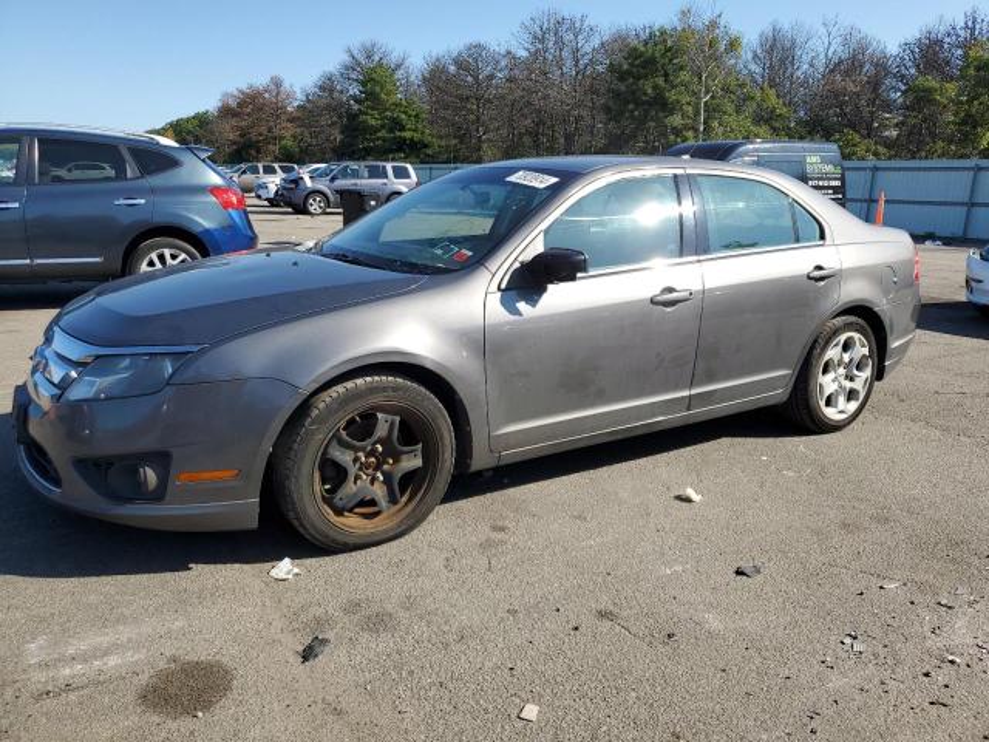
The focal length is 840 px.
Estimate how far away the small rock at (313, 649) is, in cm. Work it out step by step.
Edges: (301, 662), (327, 637)
Physical size ≈ 12.2 cm
Size in pixels = √((327 − 301)² + (662 − 637)²) = 36 px
Depth = focal length × physical size ÷ size in pixels = 840 × 12.2 ÷ 36 = 284.7 cm
